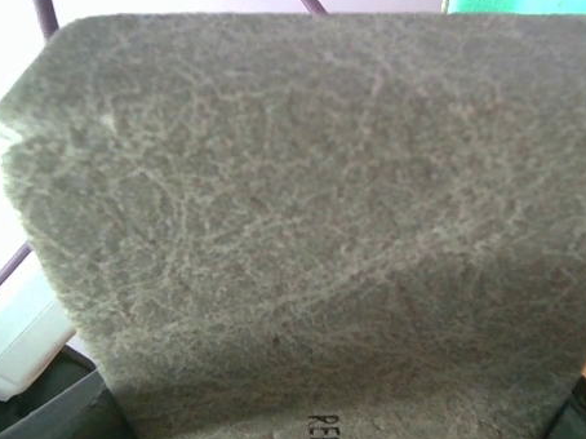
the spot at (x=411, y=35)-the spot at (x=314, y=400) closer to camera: spot at (x=411, y=35)
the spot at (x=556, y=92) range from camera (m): 0.040
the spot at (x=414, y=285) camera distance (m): 0.053
